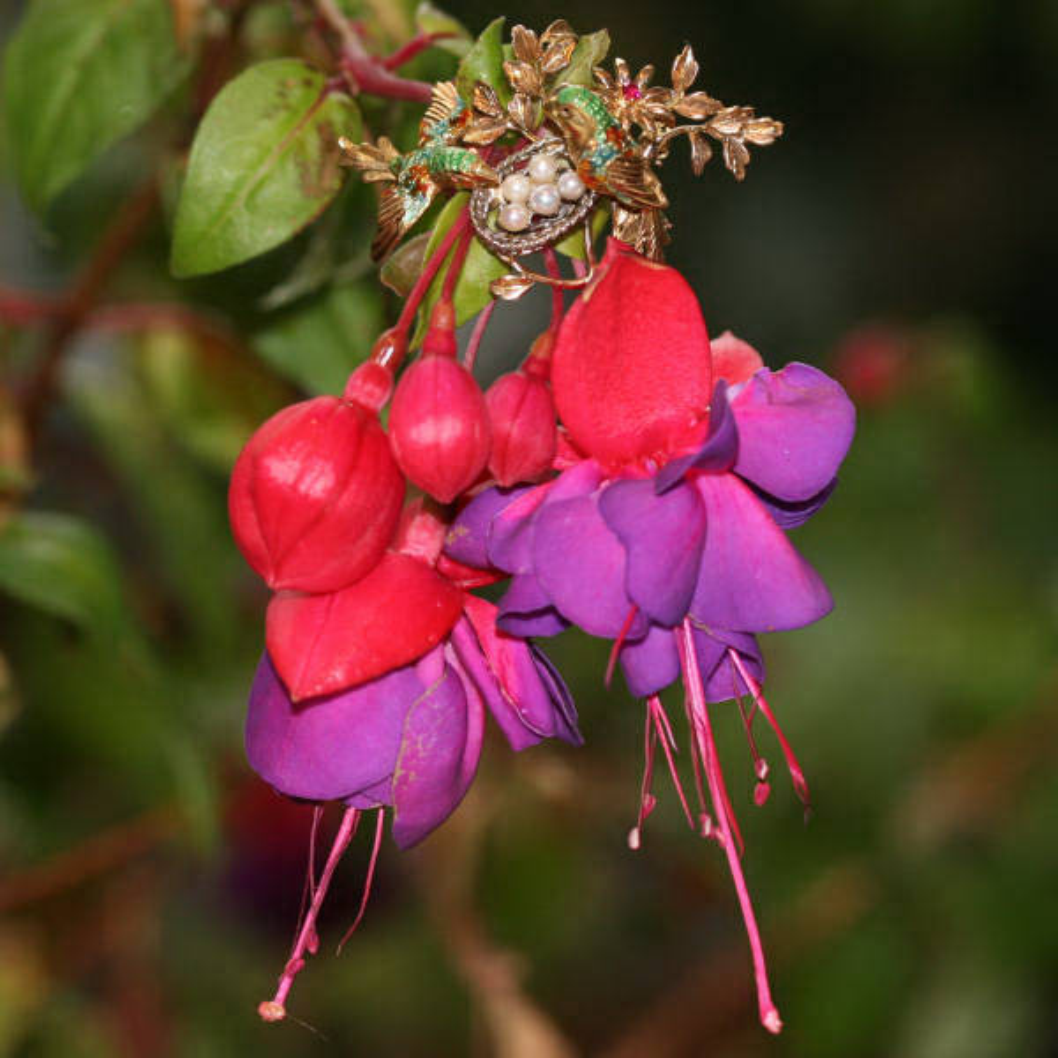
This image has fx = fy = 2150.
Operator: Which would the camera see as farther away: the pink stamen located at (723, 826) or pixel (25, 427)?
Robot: pixel (25, 427)
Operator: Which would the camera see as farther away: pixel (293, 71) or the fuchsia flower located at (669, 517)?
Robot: pixel (293, 71)
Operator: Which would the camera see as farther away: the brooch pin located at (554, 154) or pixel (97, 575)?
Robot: pixel (97, 575)
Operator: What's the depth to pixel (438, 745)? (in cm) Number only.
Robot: 25.8
